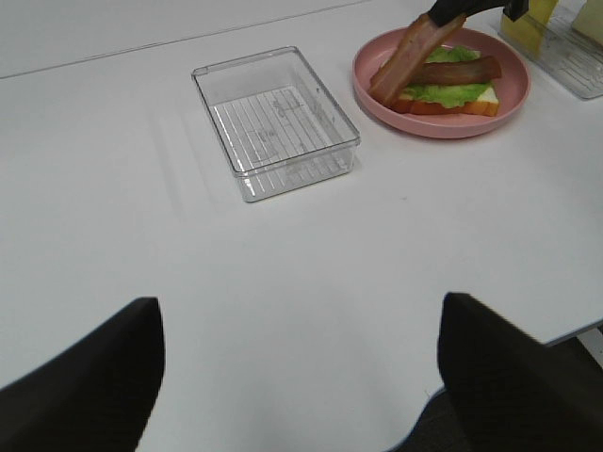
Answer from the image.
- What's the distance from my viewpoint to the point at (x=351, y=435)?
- 33.0 centimeters
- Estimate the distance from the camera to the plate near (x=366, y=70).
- 60.6 centimeters
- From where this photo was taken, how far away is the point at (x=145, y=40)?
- 68.4 centimeters
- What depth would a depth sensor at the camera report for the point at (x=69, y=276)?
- 42.3 centimeters
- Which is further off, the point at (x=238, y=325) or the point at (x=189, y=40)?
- The point at (x=189, y=40)
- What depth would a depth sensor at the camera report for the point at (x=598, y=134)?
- 52.9 centimeters
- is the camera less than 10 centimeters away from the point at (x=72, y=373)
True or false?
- True
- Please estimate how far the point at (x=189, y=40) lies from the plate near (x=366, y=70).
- 26.8 centimeters
